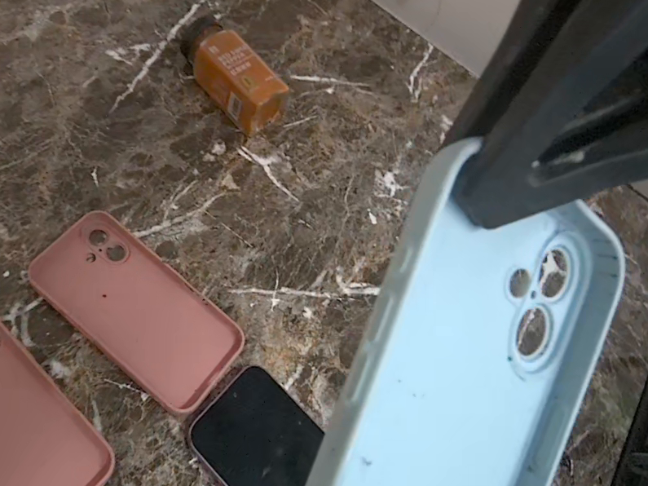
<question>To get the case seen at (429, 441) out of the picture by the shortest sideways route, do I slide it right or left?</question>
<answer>right</answer>
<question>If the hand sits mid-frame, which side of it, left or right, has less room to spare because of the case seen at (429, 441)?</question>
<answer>right</answer>
